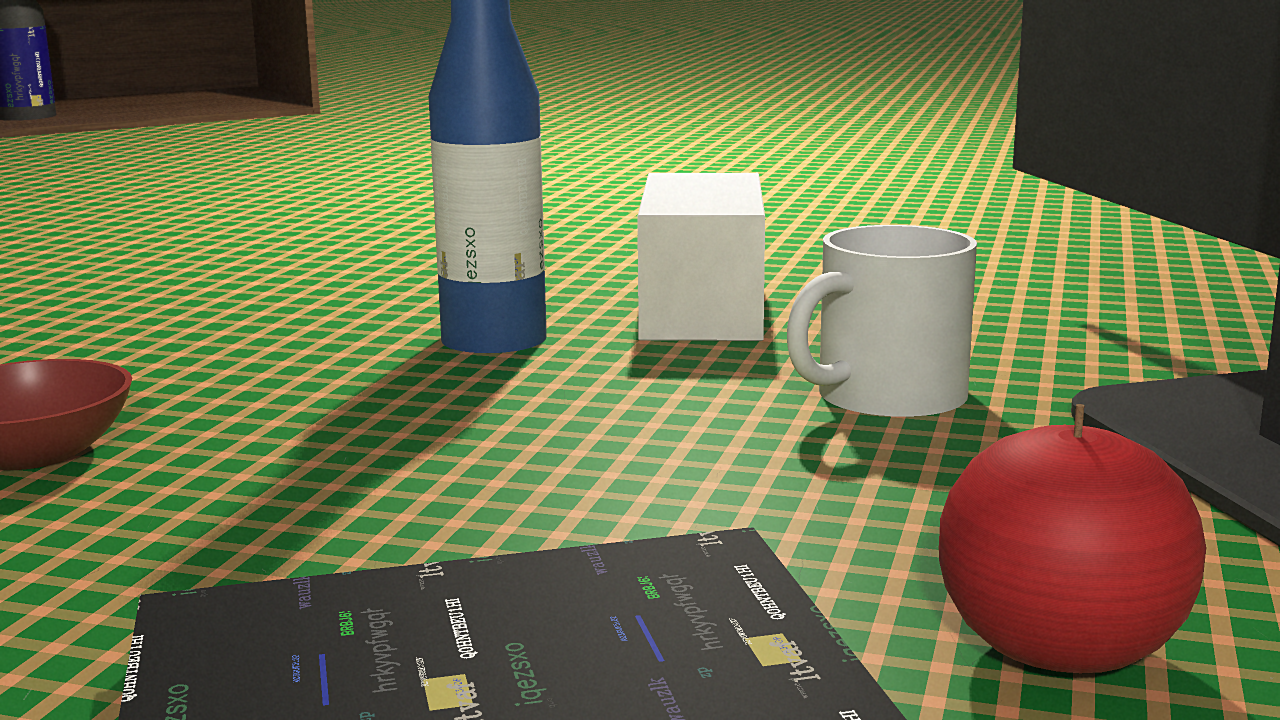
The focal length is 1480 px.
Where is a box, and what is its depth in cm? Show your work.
Location: (701, 257)
Endpoints: (638, 256), (764, 256)
Span in pixels = 764 − 638 = 126 px
Actual span ≈ 7.0 cm
Depth = focal length × actual span ÷ span in pixels = 1480 × 7.0 ÷ 126 = 82.2 cm
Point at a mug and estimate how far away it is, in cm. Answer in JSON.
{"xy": [889, 320], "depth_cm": 69.5}
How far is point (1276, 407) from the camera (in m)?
0.638
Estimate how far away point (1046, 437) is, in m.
0.464
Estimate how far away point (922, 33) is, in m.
2.745
